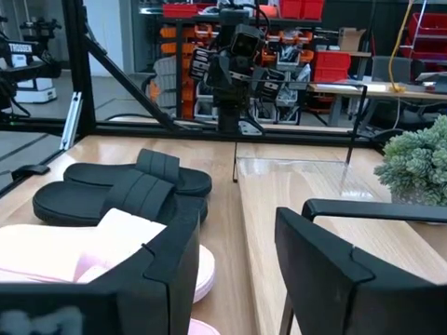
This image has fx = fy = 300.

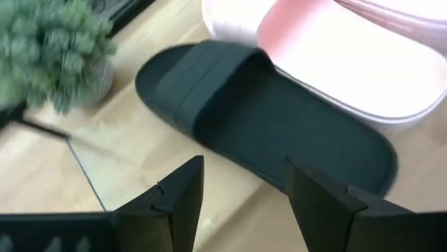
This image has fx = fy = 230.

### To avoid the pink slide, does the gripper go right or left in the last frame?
Left

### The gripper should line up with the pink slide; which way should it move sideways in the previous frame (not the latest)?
Left

